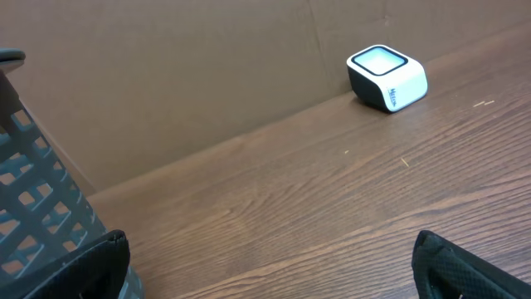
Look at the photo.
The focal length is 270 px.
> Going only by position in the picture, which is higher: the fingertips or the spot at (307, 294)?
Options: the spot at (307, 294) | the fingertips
the fingertips
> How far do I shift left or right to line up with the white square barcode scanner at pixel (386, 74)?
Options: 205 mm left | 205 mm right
205 mm right
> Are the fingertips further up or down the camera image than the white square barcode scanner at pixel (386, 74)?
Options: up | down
down
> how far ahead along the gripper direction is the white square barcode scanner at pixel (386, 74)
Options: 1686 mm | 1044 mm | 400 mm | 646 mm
400 mm
